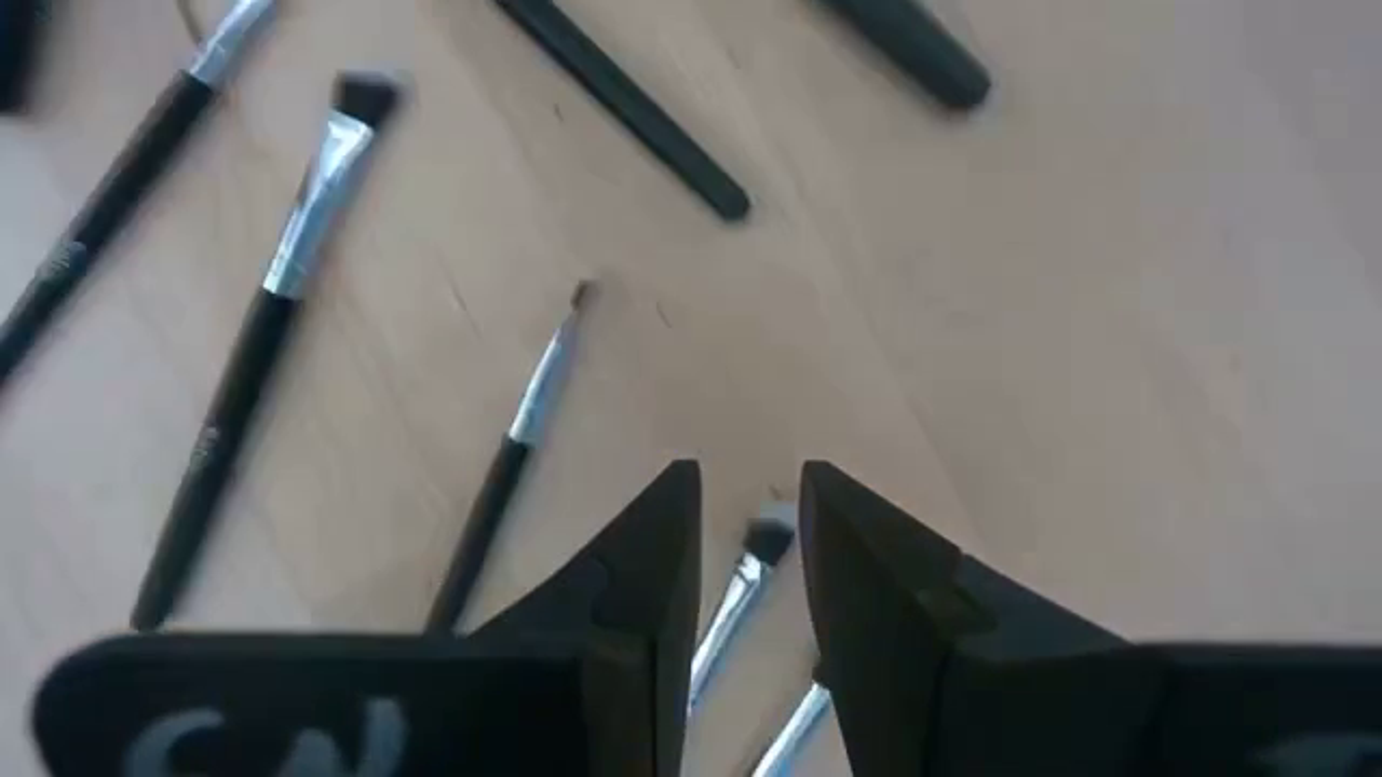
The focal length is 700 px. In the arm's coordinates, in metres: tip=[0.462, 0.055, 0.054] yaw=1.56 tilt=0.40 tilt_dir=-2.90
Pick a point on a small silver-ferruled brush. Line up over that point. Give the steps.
Small silver-ferruled brush: at (754, 549)
Where the gripper would land: (759, 481)
Gap right in the picture: about -0.001 m
Gap up in the picture: about -0.015 m
Picture right, in the arm's axes = (cos(yaw), sin(yaw)) = (cos(1.56), sin(1.56)) = (0.011, 1.000)
Picture up, in the arm's axes = (-sin(yaw), cos(yaw)) = (-1.000, 0.011)
Move = gap right * picture right + gap up * picture up = -0.001 * (0.011, 1.000) + (-0.015) * (-1.000, 0.011) = (0.015, -0.001) m
Target = tip + move = (0.462, 0.055) + (0.015, -0.001) = (0.477, 0.054) m
Length of the move = sqrt(0.015^2 + (-0.001)^2) = 0.015 m
Lined up already (within 0.02 m)? 0.015 < 0.02, so yes
